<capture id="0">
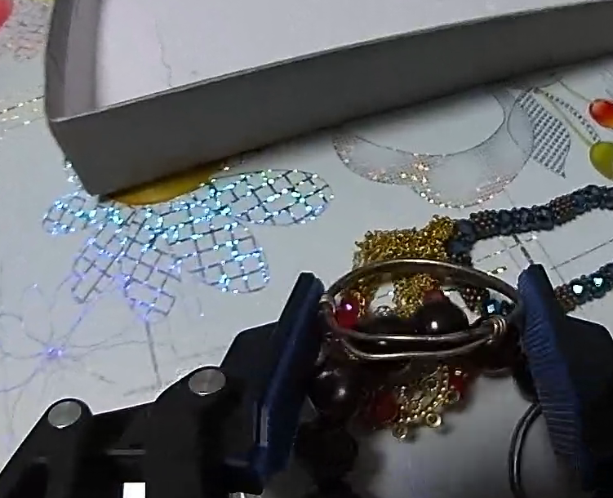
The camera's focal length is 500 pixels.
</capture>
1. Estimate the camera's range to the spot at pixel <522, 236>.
Around 14.6 centimeters.
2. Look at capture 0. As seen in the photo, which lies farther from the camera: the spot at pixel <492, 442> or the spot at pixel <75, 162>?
The spot at pixel <75, 162>.
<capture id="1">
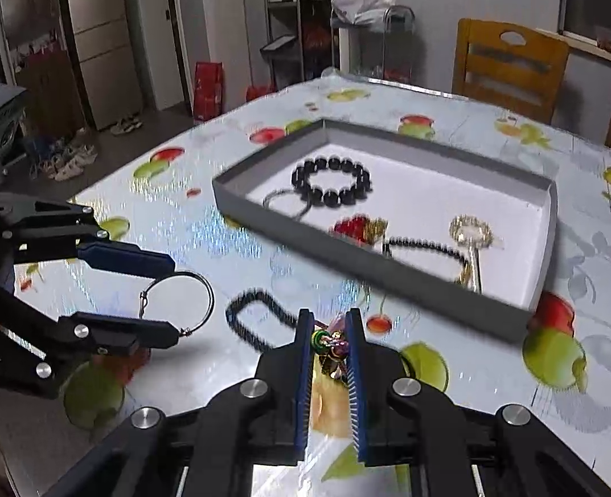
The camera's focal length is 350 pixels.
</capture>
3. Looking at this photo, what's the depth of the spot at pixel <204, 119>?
Around 232.7 centimeters.
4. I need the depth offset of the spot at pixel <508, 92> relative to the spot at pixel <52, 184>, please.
Around -112.6 centimeters.
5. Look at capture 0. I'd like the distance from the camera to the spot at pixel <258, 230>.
Around 15.6 centimeters.
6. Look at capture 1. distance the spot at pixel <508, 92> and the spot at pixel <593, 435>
Around 124.7 centimeters.
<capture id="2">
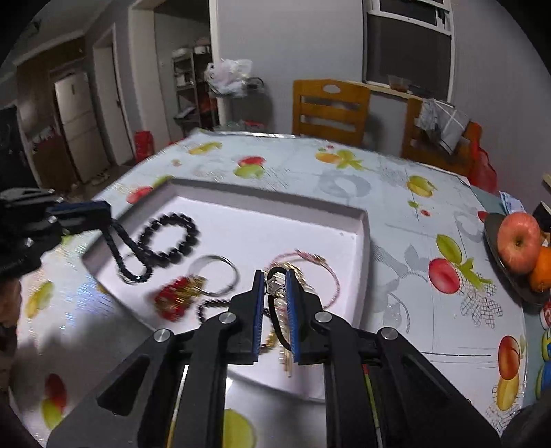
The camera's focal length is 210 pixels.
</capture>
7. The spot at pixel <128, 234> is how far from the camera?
Around 24.9 centimeters.
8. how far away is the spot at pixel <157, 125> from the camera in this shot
Around 194.7 centimeters.
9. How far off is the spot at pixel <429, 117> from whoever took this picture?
Around 66.6 centimeters.
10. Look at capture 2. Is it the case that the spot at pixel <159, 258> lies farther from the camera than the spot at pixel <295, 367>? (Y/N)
Y.
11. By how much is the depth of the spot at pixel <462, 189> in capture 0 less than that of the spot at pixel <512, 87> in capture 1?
83.3 centimeters.
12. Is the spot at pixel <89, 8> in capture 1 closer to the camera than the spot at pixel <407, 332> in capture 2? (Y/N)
N.
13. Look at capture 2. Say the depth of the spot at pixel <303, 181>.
Around 34.2 centimeters.
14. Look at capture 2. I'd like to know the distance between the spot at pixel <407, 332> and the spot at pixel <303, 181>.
Around 26.9 centimeters.
